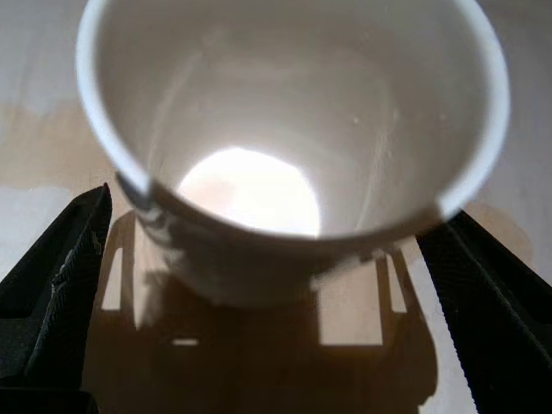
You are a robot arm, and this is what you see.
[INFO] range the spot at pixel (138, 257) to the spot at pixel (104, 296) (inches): 0.8
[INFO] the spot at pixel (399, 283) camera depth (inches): 6.6
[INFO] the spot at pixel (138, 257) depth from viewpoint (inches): 6.1
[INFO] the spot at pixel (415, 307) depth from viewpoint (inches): 6.6
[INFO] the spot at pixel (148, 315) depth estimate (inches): 5.8
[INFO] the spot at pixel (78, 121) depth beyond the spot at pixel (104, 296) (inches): 1.0
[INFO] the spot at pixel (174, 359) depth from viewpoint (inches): 5.7
